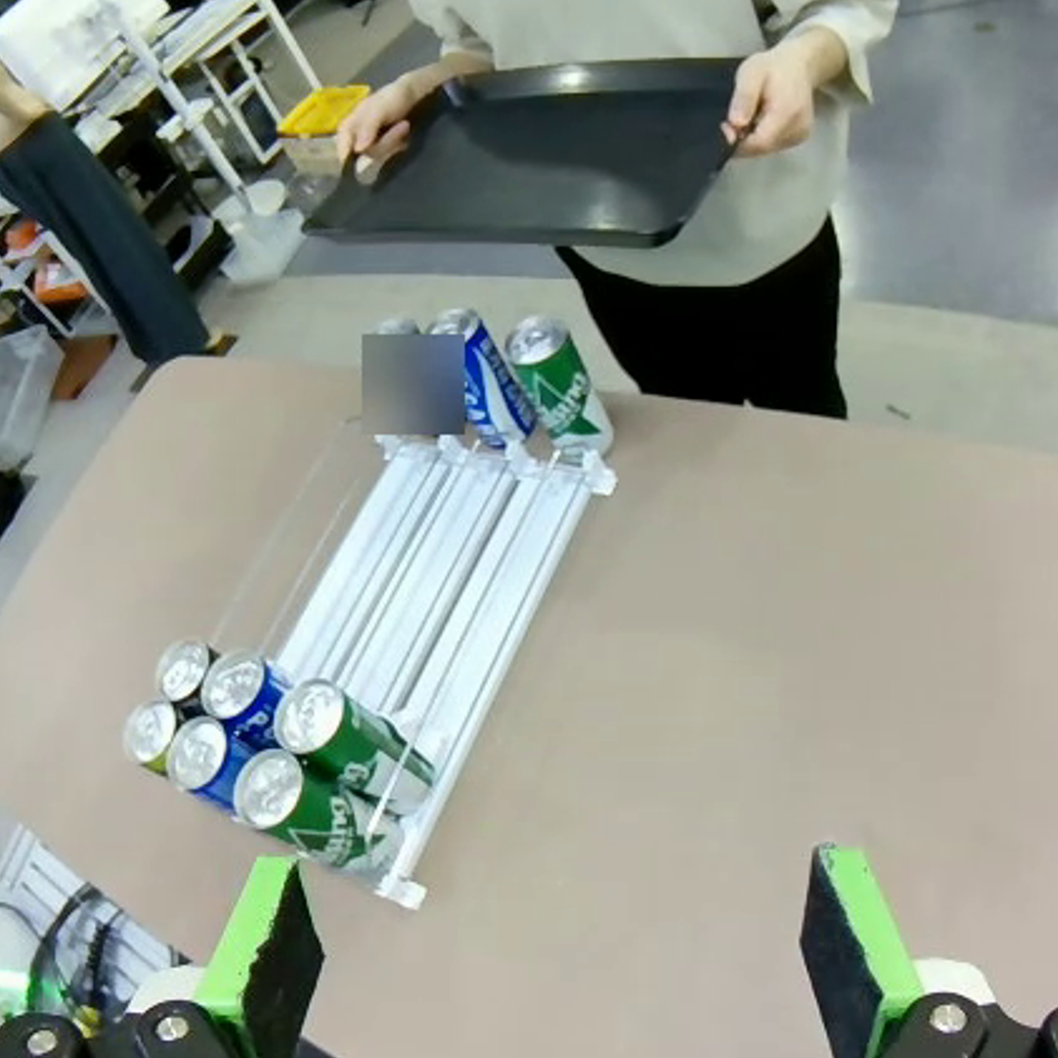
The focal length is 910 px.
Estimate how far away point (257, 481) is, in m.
0.908
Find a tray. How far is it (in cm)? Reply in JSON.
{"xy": [559, 157], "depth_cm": 70.0}
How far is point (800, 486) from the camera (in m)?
0.688
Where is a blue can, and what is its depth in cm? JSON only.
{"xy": [245, 687], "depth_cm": 57.8}
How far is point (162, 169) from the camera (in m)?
2.980
